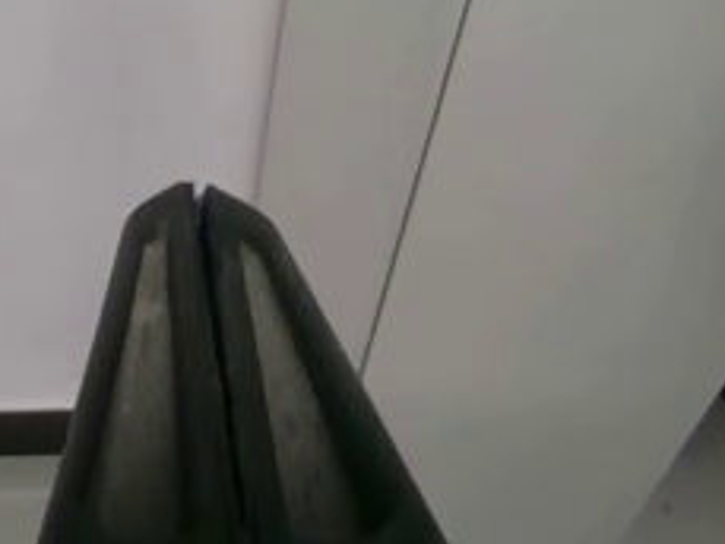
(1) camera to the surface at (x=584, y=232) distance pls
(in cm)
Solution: 53.7 cm
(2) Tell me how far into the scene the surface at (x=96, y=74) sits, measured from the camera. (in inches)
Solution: 26.8 in
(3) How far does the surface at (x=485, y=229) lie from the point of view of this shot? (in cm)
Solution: 51.5 cm
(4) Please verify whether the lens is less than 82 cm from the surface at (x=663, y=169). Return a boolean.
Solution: True
